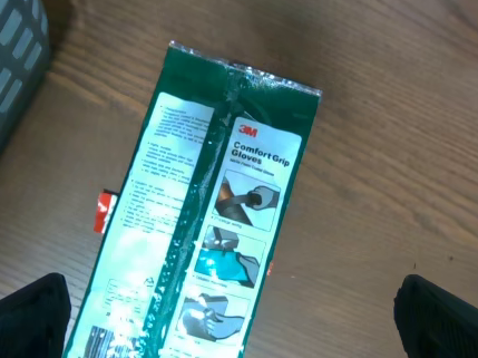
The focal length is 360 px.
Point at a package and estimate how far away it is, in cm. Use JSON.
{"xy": [168, 307], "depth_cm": 28.5}
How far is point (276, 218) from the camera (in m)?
0.30
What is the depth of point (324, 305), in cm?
32.2
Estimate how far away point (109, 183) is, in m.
0.31
